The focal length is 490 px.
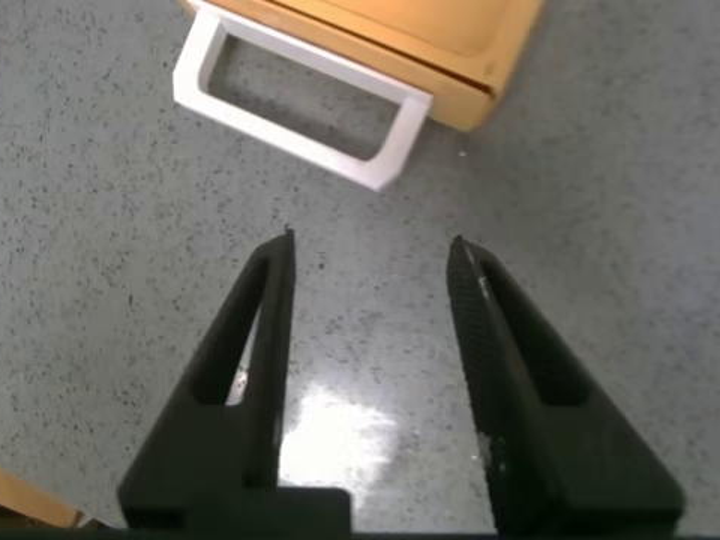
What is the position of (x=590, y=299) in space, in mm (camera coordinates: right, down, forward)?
(143, 18, 309)

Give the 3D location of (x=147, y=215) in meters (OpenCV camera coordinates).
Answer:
(-0.146, -0.038, 0.328)

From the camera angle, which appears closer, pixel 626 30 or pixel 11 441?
pixel 626 30

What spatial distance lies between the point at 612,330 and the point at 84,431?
1.187 feet

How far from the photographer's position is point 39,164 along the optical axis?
0.333 metres

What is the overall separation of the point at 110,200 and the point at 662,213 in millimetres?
359

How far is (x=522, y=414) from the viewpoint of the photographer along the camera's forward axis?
0.090 meters

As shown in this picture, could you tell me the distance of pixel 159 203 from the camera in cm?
32.7

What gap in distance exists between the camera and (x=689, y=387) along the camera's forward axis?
306 mm

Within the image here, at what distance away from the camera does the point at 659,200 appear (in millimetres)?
306

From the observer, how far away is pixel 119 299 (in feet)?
1.085

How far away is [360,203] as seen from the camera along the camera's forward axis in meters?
0.318

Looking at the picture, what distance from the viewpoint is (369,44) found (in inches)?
9.54

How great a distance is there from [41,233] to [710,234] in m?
0.440

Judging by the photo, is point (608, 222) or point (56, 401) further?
point (56, 401)

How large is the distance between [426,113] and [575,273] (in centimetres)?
13.7

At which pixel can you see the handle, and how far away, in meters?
(302,110), 0.320 meters

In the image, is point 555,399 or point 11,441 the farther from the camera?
point 11,441
